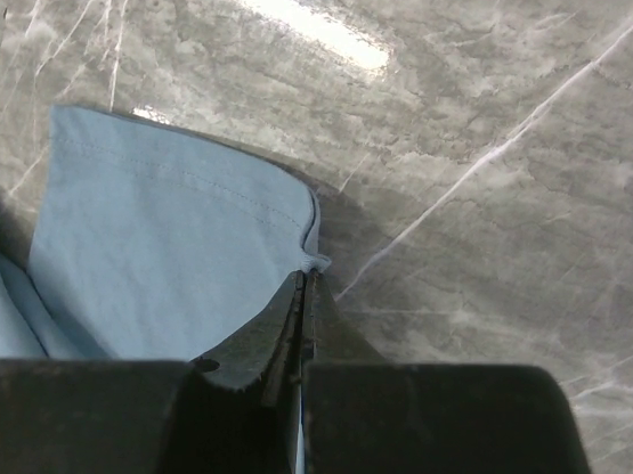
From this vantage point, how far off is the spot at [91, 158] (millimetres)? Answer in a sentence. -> The distance from the camera to the spot at [91, 158] comes out to 219 mm.
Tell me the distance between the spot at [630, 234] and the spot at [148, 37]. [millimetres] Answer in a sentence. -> From the spot at [630, 234] to the spot at [148, 37] it is 208 mm.
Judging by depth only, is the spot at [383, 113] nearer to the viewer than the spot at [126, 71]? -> yes
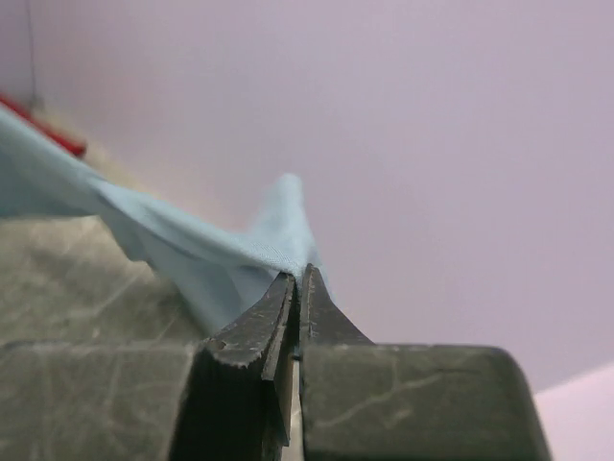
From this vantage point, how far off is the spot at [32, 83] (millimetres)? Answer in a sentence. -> The distance from the camera to the spot at [32, 83] comes out to 860 mm.
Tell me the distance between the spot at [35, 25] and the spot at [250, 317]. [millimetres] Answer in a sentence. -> From the spot at [35, 25] to the spot at [250, 317] it is 974 mm.
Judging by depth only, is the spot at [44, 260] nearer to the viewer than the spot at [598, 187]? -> no
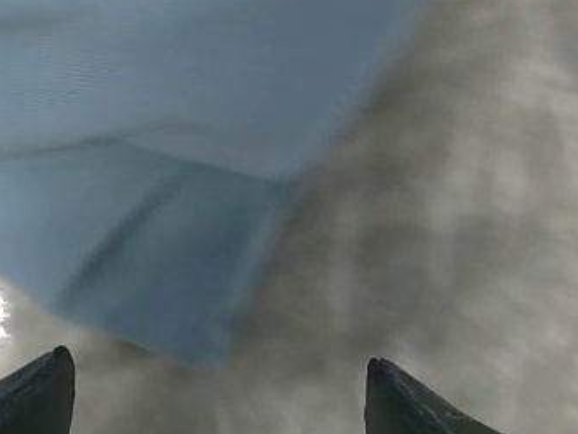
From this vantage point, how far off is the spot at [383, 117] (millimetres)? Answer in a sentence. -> The distance from the camera to the spot at [383, 117] comes out to 178 mm.
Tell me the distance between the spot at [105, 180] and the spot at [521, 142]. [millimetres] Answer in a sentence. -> From the spot at [105, 180] to the spot at [521, 142] it is 109 mm.
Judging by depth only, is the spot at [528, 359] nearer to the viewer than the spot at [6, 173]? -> no
